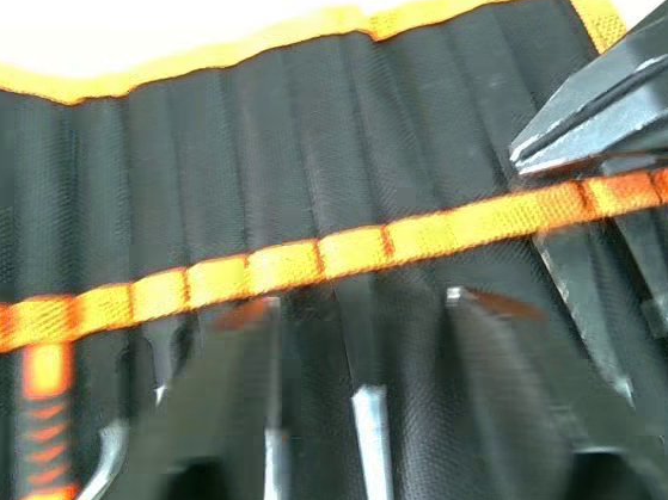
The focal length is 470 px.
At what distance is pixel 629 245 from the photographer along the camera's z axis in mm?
105

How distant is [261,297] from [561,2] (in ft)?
0.381

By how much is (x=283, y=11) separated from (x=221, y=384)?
0.120m

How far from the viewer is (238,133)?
0.122 m

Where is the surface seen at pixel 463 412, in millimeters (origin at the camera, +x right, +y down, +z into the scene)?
(26, 33, 94)

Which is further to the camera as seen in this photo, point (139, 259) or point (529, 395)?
point (139, 259)

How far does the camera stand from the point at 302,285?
105 millimetres

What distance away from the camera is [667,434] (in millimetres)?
94

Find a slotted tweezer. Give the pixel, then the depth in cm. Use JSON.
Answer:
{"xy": [371, 456], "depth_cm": 9.6}

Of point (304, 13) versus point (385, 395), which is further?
point (304, 13)

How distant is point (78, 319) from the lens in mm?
110

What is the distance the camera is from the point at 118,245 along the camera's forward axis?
11.9 cm

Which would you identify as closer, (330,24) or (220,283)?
(220,283)

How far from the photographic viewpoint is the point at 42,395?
0.336ft

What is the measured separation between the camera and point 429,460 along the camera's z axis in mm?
93

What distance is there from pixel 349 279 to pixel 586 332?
0.167 feet

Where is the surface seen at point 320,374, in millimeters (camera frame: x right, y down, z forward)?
(-3, 27, 101)
